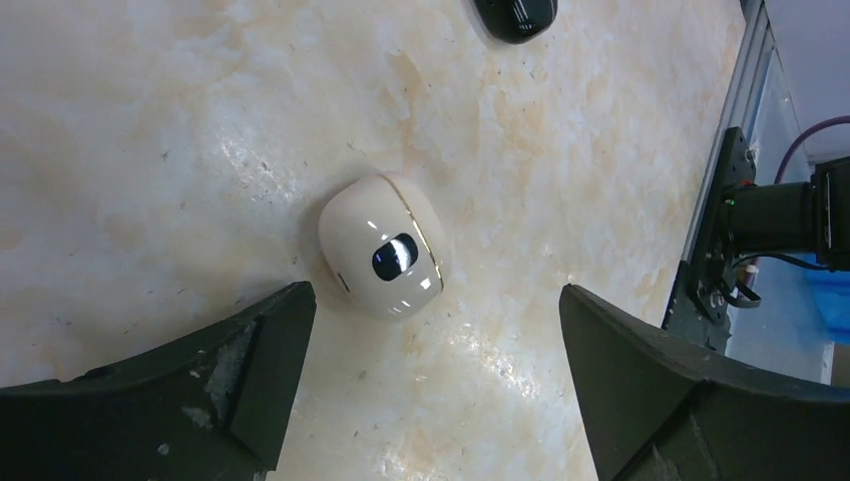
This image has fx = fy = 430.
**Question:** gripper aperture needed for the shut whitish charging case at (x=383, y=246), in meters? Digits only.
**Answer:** 0.042

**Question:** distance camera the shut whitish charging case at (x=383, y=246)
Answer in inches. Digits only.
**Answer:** 5.6

